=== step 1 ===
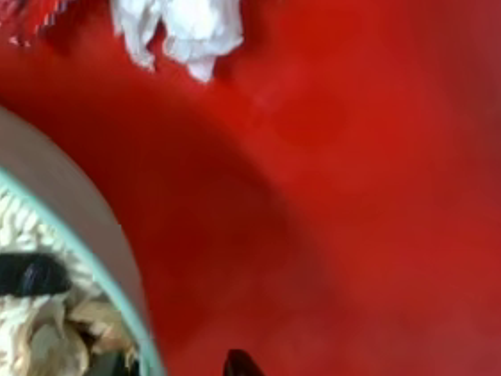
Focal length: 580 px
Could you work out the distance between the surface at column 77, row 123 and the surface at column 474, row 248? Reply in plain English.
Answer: Taking depth into account, the surface at column 77, row 123 and the surface at column 474, row 248 are 8.6cm apart.
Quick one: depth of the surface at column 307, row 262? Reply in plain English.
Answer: The surface at column 307, row 262 lies at roughly 12.6cm from the camera.
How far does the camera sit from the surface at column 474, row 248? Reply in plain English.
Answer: The surface at column 474, row 248 has a depth from the camera of 12.7cm.
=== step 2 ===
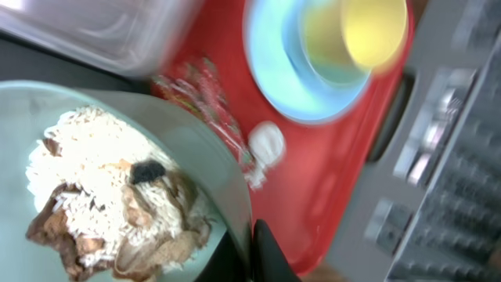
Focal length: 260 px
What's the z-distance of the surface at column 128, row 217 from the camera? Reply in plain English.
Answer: The distance from the camera to the surface at column 128, row 217 is 11.6cm.
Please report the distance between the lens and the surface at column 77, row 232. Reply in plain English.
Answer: From the viewpoint of this photo, the surface at column 77, row 232 is 11.8cm away.
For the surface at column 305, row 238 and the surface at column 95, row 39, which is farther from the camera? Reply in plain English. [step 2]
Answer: Comparing the surface at column 305, row 238 with the surface at column 95, row 39, the object at greater depth is the surface at column 305, row 238.
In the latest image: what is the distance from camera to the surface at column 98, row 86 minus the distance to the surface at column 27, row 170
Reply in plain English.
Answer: Behind the surface at column 27, row 170, at a greater camera distance, sits the surface at column 98, row 86, by 9.8cm.
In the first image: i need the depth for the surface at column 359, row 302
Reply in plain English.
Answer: The picture puts the surface at column 359, row 302 at a depth of 13.0cm.
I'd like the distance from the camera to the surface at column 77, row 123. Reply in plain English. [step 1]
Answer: The surface at column 77, row 123 is at a depth of 11.1cm.
